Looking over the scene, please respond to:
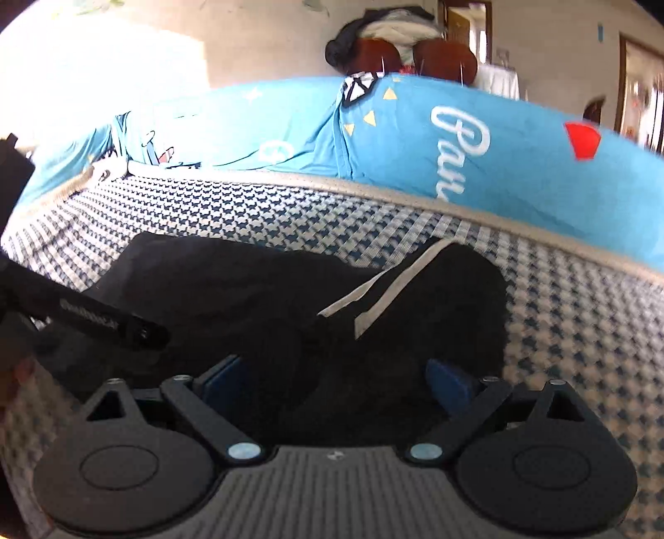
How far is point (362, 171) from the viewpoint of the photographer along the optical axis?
0.41 metres

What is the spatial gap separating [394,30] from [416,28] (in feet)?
0.38

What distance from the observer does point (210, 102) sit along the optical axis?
485 mm

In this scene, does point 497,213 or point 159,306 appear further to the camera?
point 497,213

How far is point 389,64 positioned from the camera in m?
1.36

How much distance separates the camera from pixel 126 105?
806 millimetres

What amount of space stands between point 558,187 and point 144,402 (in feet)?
1.48

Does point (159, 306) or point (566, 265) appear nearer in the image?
point (159, 306)

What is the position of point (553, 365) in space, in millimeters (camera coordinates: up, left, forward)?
(-56, -156, 176)

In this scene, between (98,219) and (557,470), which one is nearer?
(557,470)

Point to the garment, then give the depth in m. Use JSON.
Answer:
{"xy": [386, 290], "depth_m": 0.194}

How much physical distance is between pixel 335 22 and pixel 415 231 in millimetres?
1859

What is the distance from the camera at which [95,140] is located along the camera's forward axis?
55.7 cm

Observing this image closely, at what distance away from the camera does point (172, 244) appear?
303 millimetres

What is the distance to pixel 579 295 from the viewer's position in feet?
0.76

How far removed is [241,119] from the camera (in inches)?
18.45

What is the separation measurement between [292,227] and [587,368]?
0.32 meters

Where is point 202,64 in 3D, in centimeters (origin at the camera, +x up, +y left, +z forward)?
(94.3, 56.6, 95.8)
